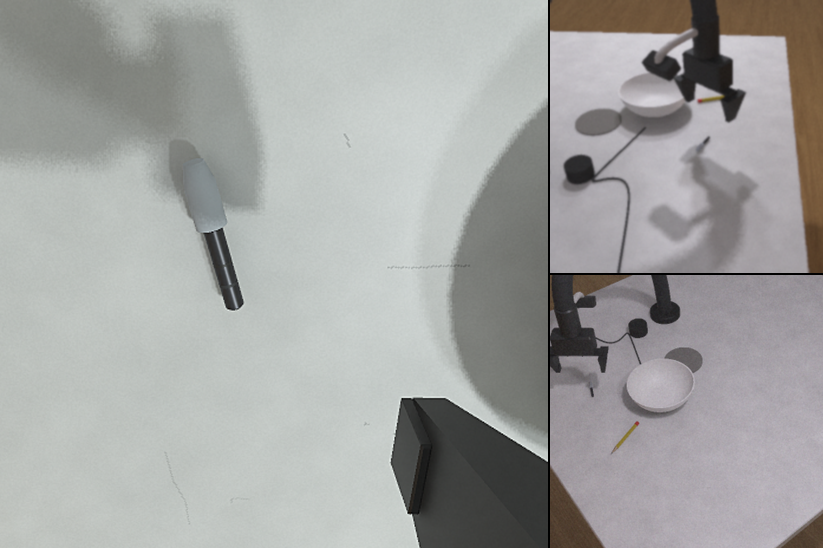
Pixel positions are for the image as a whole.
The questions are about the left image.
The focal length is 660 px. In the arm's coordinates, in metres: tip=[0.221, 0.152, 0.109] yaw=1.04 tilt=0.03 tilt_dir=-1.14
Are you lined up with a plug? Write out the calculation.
Plug: pixel (213, 226)
Spot straight below the gripper: (193, 263)
Gap right in the picture ≈ 0.007 m
Gap up in the picture ≈ 0.017 m
Picture right, in the arm's axes = (cos(yaw), sin(yaw)) = (cos(1.04), sin(1.04)) = (0.506, 0.862)
Picture up, in the arm's axes = (-sin(yaw), cos(yaw)) = (-0.862, 0.506)
Move = gap right × picture right + gap up × picture up = 0.007 × (0.506, 0.862) + 0.017 × (-0.862, 0.506) = (-0.011, 0.015) m
New position = tip + move = (0.221, 0.152) + (-0.011, 0.015) = (0.210, 0.167) m
Distance to move = √((-0.011)² + 0.015²) = 0.019 m
Lined up (within 0.02 m)? 0.019 < 0.02, so yes
